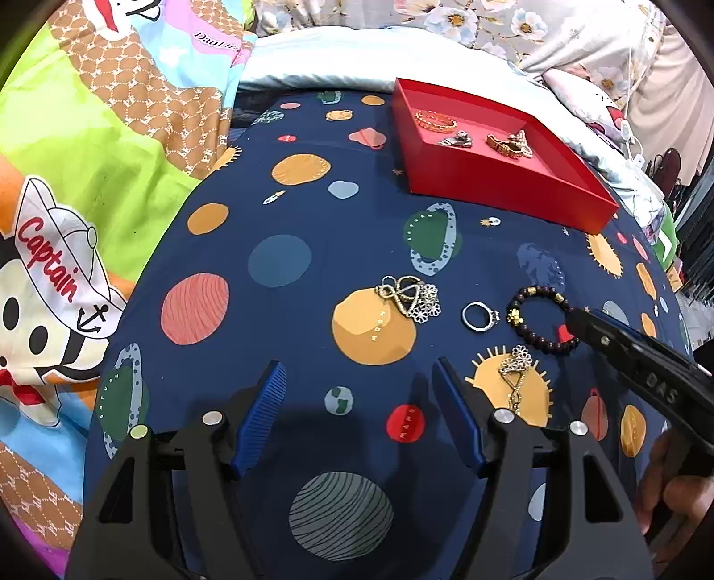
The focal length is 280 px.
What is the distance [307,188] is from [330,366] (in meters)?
0.146

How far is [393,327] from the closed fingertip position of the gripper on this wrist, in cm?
3.3

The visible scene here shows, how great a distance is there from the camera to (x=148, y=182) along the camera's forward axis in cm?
20.9

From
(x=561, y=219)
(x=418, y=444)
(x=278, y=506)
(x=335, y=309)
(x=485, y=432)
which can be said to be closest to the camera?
(x=485, y=432)

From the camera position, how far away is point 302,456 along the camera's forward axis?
11.0 centimetres

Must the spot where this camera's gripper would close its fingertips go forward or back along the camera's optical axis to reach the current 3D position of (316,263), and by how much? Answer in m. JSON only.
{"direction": "forward", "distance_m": 0.039}

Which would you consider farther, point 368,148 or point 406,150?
point 368,148

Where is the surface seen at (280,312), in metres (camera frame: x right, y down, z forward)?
(-0.043, 0.013, 0.149)

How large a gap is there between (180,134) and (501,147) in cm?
41.5

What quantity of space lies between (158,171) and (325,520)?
33.7 cm

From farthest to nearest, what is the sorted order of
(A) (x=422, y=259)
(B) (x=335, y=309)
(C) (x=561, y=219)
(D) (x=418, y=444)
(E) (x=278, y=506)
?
(C) (x=561, y=219) → (A) (x=422, y=259) → (B) (x=335, y=309) → (D) (x=418, y=444) → (E) (x=278, y=506)

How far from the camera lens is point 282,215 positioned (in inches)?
7.54

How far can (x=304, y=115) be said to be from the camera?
0.305 m

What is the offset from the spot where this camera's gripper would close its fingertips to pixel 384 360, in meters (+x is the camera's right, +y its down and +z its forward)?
(0.015, 0.002, 0.010)

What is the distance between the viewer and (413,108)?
0.341m

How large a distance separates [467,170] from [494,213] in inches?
2.04

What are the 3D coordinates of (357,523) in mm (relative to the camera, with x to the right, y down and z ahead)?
(0, 107, 93)

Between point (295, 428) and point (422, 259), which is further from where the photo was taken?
point (422, 259)

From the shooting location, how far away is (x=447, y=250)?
18.7 centimetres

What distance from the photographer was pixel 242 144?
0.830 feet

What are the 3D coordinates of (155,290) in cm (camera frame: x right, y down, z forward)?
(-13.4, 0.0, 14.7)

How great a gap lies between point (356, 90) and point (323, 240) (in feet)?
1.134

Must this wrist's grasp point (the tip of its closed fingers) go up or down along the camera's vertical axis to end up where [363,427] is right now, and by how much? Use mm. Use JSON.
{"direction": "down", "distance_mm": 31}

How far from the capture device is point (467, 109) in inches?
13.03

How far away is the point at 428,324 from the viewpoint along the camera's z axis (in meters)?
0.155

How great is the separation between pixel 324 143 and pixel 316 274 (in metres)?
0.170

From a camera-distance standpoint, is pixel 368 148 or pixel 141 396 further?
pixel 368 148
